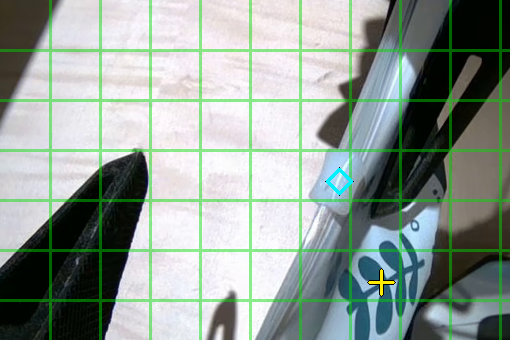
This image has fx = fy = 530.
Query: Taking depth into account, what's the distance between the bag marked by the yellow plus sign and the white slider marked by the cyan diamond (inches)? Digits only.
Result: 2.2
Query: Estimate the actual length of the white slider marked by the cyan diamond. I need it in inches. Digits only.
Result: 0.5
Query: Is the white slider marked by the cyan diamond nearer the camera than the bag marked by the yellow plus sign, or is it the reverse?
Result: white slider
